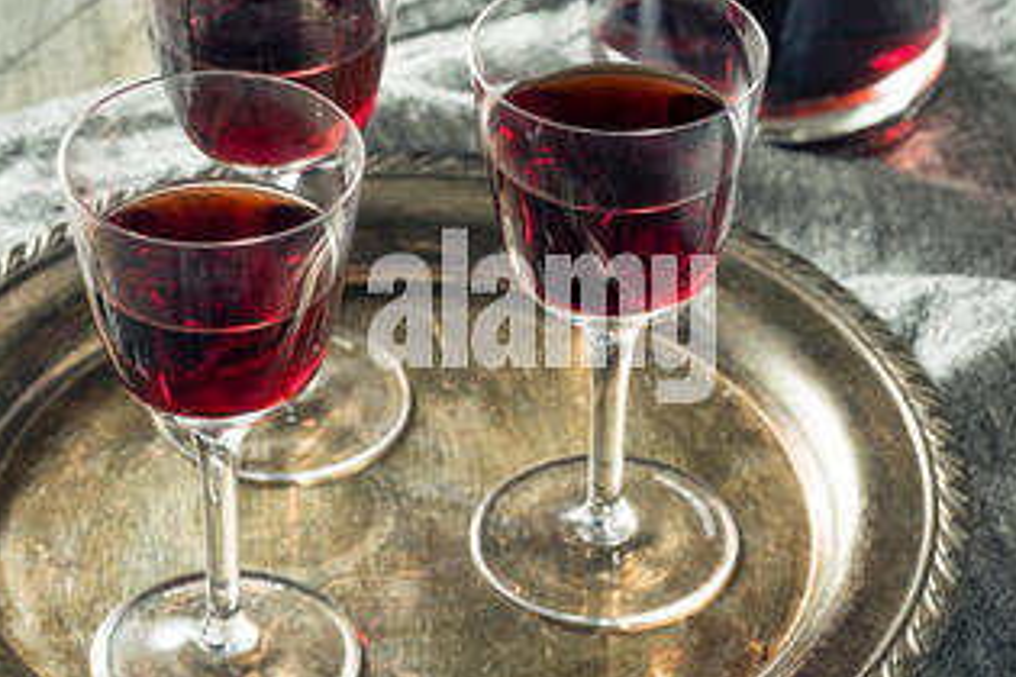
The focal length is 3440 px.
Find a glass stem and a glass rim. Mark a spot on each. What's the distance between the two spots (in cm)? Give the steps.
Glass stem: pixel (220, 539), depth ≈ 77.1 cm
Glass rim: pixel (217, 243), depth ≈ 70.2 cm
Difference across the image ≈ 6.4 cm
Depth difference = 77.1 - 70.2 = 6.9 cm
Total distance = √(difference across the image² + depth difference²) = √(6.4² + 6.9²) = 9.4 cm
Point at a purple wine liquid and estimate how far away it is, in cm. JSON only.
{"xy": [217, 298], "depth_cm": 70.4}
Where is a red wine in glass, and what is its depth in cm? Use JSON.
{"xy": [614, 185], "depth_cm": 73.1}
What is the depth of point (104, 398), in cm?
85.8
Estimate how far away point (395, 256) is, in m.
0.90
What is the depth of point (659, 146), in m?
0.72
